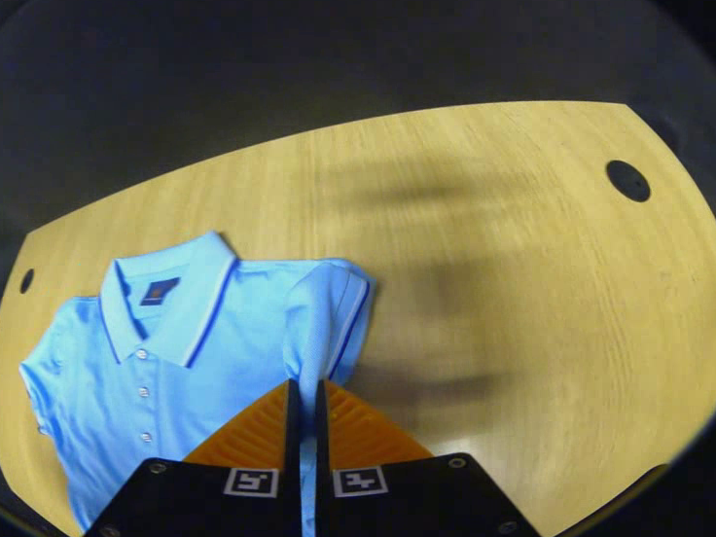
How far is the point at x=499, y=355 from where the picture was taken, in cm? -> 16.5 centimeters
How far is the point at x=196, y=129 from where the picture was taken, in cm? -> 24.1 centimeters
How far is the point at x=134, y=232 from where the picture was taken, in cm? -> 27.4 centimeters
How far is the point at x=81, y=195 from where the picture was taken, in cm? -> 29.6 centimeters
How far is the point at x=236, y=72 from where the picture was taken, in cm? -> 18.0 centimeters
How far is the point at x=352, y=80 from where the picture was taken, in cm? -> 21.0 centimeters
